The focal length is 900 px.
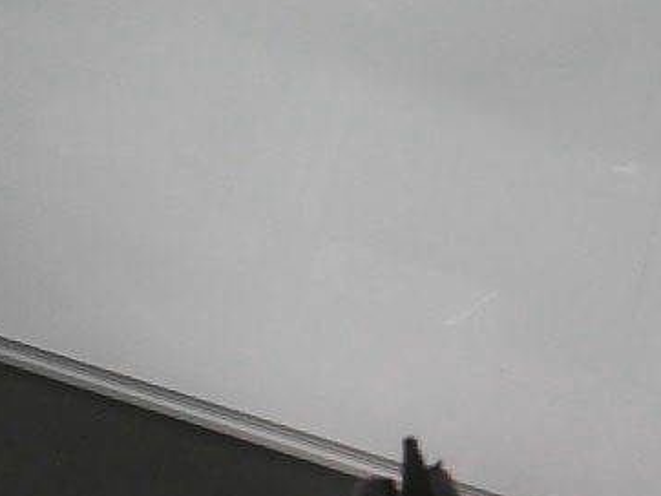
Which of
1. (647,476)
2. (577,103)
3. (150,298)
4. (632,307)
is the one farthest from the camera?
(150,298)

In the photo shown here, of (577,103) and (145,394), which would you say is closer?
(577,103)

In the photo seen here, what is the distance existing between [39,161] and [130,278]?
73mm

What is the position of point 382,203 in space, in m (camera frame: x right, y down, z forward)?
(0.024, -0.021, 0.415)

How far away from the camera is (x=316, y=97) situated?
1.322 ft

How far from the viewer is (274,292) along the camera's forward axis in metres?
0.457

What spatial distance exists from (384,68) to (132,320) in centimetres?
20.6

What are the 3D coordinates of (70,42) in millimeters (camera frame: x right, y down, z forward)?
(-119, -94, 433)

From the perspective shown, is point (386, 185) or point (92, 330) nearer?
point (386, 185)

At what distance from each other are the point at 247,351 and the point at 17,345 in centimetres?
14.6

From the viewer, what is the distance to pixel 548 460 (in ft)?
1.463

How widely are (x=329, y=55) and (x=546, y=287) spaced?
0.463 ft

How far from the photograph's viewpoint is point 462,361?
1.435 ft

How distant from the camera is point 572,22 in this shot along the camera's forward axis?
352 mm

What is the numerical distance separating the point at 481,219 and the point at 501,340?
63 mm

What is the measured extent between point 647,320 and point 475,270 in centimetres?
8.0

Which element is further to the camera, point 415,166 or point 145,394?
point 145,394

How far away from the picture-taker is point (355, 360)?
458 millimetres

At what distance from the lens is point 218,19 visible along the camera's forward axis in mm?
403

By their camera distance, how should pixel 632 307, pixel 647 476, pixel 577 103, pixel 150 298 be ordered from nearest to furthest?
pixel 577 103 → pixel 632 307 → pixel 647 476 → pixel 150 298

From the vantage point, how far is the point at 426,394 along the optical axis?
453 millimetres

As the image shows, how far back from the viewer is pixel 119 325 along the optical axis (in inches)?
19.71

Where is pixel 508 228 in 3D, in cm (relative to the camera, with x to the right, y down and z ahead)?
(8.0, -0.9, 39.8)
